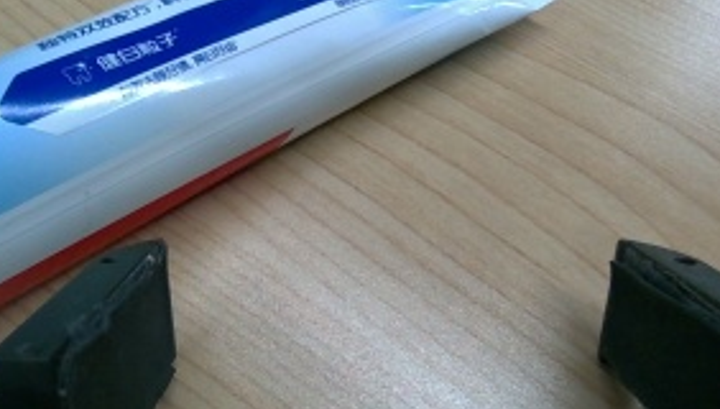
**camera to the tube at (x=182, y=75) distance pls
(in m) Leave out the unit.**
0.102

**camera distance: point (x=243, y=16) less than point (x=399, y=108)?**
Yes.

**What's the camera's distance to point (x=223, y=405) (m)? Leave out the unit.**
0.097

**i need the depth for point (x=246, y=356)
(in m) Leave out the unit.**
0.102

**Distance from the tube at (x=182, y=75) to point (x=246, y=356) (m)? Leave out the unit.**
0.053

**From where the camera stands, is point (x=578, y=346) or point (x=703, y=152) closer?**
point (x=578, y=346)

